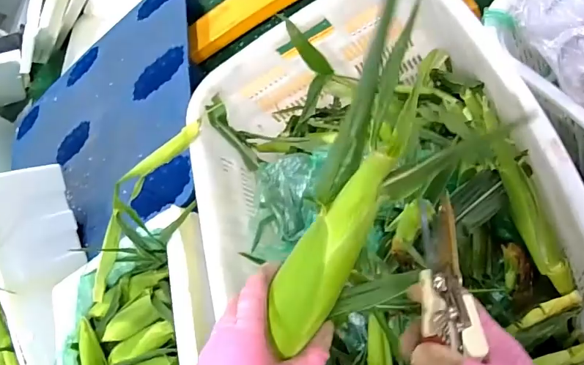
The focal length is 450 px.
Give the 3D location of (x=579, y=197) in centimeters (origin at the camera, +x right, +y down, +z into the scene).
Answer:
(29.0, 0.0, 38.8)

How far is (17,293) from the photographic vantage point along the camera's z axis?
95.9cm

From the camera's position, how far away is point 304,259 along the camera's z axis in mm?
323

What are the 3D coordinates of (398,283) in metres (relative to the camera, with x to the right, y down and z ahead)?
(0.088, 0.079, 0.352)

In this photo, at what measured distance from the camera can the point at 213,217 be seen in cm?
66.2

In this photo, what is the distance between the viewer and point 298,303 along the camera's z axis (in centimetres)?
32.3

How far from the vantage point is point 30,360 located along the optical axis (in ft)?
3.12

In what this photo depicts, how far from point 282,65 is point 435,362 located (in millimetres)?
651

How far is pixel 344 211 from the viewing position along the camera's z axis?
0.31m

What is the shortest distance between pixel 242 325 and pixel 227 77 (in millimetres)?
534

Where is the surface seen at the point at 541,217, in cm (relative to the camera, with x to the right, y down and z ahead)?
(31.8, 2.8, 50.9)

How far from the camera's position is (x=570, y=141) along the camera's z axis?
625mm

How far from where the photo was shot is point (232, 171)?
2.490ft

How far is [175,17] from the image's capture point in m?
1.39
